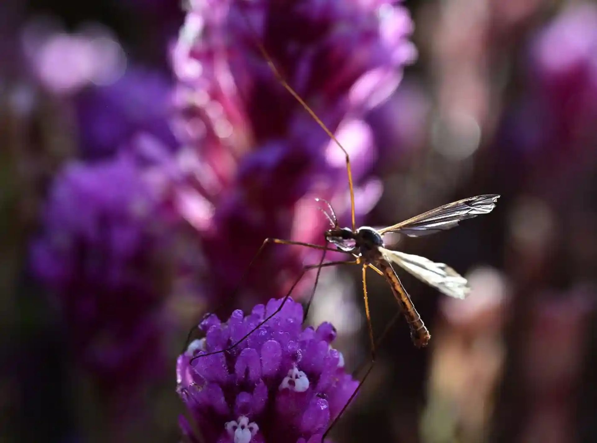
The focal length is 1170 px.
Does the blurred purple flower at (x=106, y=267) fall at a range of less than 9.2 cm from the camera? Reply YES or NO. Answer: NO
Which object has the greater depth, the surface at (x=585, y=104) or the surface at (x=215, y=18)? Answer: the surface at (x=585, y=104)
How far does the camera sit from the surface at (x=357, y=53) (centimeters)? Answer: approx. 14 cm
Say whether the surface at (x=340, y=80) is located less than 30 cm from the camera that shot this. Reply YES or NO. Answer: YES
